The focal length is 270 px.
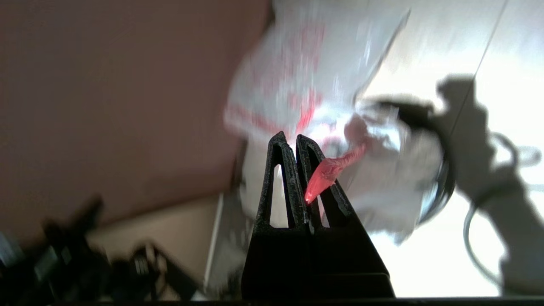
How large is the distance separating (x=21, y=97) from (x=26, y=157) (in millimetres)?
116

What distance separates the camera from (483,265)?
65.2 centimetres

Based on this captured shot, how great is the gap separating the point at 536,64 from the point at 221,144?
2.759 ft

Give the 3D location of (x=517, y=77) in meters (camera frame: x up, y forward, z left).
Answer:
(0.167, 0.593, -0.543)

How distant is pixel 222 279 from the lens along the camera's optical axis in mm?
1185

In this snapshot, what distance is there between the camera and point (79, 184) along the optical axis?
2.024 ft

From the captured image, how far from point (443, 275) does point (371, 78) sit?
551 millimetres

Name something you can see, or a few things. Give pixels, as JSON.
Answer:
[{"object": "drawstring", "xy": [330, 172]}]

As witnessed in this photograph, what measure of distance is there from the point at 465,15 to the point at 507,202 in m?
0.451

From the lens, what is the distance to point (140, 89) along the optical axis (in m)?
0.651

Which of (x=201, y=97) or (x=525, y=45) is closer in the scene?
(x=525, y=45)

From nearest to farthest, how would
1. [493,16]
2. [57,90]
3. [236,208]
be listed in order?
1. [57,90]
2. [493,16]
3. [236,208]

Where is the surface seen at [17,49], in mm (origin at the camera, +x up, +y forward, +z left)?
(173, 453, 418)

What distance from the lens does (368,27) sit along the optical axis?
73.5 cm

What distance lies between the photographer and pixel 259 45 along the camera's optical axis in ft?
3.056

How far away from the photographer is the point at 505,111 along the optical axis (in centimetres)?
61.0

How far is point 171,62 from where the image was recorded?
0.691 m

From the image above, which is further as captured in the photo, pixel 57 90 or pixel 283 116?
pixel 283 116
